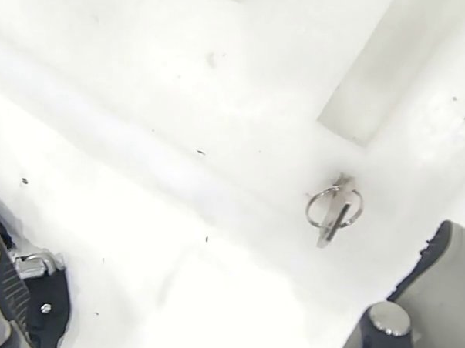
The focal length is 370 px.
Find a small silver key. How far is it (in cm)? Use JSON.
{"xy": [332, 209], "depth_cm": 15.1}
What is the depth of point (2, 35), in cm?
18.2
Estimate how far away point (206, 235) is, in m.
0.22
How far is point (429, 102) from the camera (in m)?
0.13
